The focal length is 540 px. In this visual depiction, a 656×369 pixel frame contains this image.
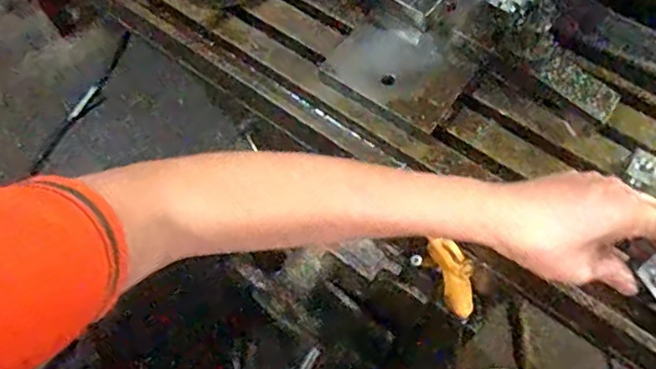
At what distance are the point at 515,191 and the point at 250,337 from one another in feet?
1.30

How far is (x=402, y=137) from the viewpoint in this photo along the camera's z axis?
525mm

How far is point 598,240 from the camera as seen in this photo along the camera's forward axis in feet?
1.09

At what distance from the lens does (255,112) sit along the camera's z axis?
0.56 meters

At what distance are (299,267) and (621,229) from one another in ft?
1.30

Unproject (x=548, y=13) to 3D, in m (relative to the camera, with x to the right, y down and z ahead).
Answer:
(0.208, -0.161, 0.500)

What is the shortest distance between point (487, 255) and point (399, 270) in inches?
6.29

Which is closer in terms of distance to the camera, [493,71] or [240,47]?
[493,71]

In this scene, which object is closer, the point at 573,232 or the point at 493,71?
the point at 573,232

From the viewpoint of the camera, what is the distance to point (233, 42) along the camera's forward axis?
0.57 metres

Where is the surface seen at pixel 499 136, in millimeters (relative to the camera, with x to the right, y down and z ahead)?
(165, -47, 519)

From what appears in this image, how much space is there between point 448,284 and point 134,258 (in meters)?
0.34

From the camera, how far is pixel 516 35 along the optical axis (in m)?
0.51

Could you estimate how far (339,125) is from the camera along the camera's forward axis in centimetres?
54.4

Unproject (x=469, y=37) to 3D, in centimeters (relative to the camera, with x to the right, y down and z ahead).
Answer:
(13.8, -14.5, 52.1)

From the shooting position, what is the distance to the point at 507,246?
0.34m

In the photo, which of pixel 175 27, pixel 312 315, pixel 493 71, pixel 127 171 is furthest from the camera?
pixel 312 315

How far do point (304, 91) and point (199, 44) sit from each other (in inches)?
4.87

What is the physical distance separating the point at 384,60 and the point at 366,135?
7.8cm

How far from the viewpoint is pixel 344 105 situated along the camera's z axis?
1.787 feet

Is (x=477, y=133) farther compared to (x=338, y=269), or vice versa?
(x=338, y=269)

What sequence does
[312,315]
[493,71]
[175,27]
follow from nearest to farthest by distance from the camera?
1. [493,71]
2. [175,27]
3. [312,315]

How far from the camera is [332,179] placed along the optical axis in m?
0.34
